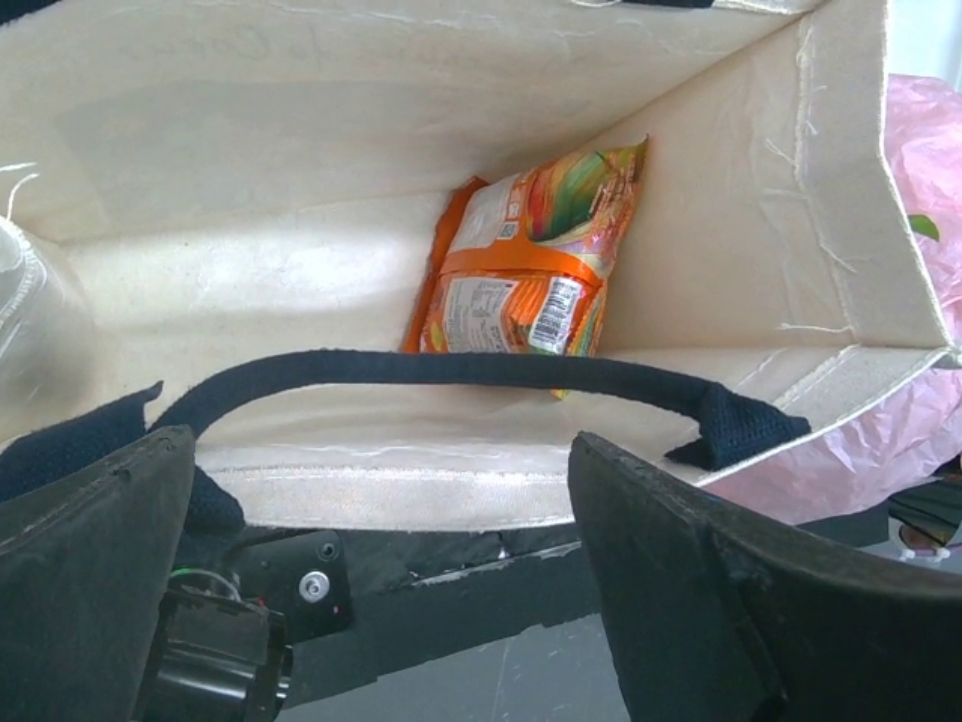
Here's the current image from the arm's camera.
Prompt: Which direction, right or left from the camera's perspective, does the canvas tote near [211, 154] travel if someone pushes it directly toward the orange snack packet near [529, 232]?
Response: Right.

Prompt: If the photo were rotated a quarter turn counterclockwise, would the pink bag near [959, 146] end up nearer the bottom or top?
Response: Top.

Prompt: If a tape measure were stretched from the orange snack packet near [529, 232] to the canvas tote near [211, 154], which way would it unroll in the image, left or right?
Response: Left.

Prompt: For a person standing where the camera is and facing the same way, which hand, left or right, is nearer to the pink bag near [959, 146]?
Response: Right.

